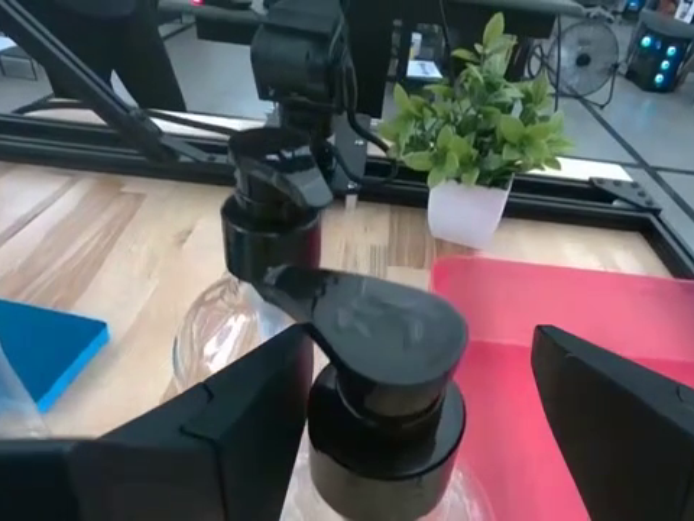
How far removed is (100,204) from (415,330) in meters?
0.448

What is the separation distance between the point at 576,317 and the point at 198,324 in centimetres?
26.7

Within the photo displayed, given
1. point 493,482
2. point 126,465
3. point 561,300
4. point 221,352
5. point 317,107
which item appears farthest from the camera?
point 317,107

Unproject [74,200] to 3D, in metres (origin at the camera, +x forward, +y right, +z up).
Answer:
(0.455, -0.255, 0.056)

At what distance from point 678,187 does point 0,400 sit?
131.33 inches

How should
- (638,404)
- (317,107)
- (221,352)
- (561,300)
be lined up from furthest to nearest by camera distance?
(317,107) > (561,300) > (221,352) > (638,404)

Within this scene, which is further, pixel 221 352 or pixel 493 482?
pixel 493 482

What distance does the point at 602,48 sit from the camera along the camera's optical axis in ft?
12.257

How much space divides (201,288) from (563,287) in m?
0.267

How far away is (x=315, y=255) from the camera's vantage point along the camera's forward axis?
0.154 meters

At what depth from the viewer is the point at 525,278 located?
31.2cm

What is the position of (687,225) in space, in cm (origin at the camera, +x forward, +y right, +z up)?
(232.8, 178.5, 18.6)

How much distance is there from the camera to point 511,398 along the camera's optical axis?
302mm

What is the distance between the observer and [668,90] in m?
4.319

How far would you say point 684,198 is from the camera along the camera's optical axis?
2.579 metres

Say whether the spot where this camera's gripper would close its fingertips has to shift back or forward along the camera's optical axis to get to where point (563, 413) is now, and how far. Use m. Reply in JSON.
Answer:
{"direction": "back", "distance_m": 0.020}

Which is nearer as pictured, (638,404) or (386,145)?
(638,404)

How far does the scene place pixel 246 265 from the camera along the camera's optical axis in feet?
0.482

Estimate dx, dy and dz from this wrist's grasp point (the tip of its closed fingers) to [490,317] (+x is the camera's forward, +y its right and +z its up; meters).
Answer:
(0.221, 0.085, -0.022)

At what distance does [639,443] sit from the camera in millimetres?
66

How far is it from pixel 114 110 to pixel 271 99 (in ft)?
0.490

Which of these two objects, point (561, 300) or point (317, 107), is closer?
point (561, 300)

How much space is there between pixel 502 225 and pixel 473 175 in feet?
0.521

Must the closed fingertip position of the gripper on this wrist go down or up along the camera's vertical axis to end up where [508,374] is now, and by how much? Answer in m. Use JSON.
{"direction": "down", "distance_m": 0.060}

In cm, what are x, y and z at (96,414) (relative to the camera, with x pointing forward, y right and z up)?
(27.8, -14.4, -8.9)

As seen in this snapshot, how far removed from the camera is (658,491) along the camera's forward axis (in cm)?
6.2

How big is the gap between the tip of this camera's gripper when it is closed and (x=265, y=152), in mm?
69
